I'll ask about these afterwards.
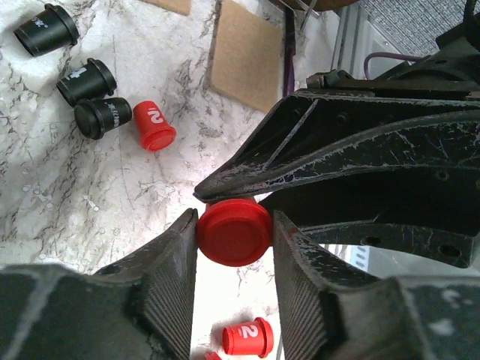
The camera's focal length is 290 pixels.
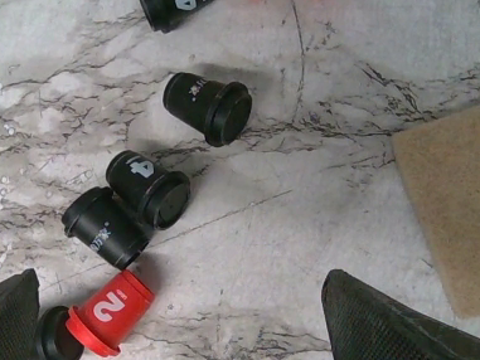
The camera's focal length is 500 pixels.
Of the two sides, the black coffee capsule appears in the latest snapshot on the left.
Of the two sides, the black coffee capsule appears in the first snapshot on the left.
